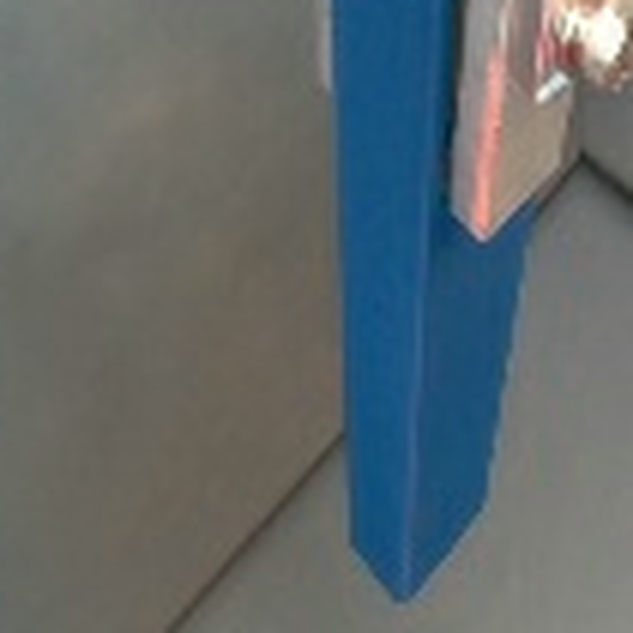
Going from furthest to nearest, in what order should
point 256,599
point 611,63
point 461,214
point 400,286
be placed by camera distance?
point 256,599, point 400,286, point 461,214, point 611,63

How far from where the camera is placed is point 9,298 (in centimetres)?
37.2

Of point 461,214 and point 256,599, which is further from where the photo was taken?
point 256,599

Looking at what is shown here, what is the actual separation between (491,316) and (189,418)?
0.802 ft

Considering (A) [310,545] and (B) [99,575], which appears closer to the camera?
(B) [99,575]

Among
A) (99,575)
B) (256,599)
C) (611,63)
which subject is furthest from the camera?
(256,599)

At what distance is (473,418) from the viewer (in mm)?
206

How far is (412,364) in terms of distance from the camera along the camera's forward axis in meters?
0.174

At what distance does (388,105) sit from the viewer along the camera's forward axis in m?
0.139

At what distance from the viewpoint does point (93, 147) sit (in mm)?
388

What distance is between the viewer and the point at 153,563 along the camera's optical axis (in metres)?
0.403

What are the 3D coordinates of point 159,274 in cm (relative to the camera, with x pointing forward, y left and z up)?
(40.2, 6.5, 1.3)

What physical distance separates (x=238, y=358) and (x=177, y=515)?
5.7 centimetres

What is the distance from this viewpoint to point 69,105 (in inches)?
15.05

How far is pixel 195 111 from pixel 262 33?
0.043 meters

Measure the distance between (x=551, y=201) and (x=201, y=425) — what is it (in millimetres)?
227

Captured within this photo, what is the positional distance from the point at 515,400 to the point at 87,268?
0.684 ft

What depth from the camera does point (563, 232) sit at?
0.510 metres

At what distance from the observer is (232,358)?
0.419 meters

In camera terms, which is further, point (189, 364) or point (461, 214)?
point (189, 364)

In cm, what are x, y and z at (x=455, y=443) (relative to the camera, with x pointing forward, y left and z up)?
(20.8, -3.1, -2.1)

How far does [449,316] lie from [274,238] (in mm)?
263

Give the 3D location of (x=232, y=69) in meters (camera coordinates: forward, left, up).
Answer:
(0.417, 0.037, 0.082)
